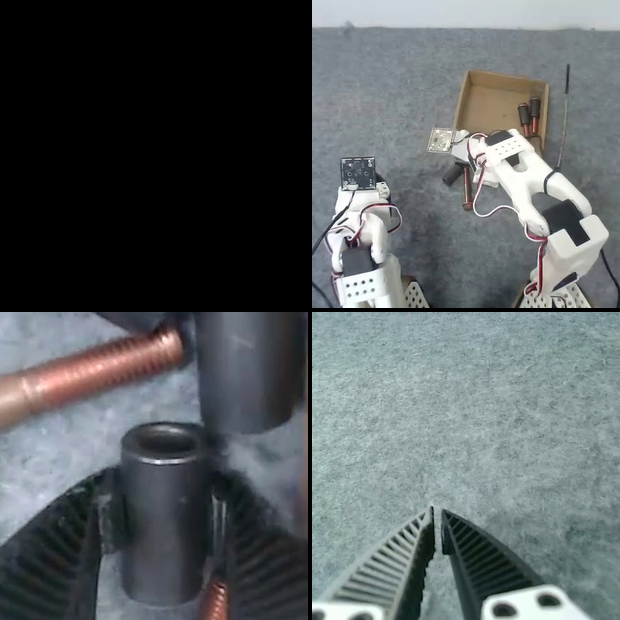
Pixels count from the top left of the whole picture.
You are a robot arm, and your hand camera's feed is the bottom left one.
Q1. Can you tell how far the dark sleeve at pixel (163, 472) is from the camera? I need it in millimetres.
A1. approximately 105 mm

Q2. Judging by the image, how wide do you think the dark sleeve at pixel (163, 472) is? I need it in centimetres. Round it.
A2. approximately 2 cm

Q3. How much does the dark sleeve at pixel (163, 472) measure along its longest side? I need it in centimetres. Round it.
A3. approximately 4 cm

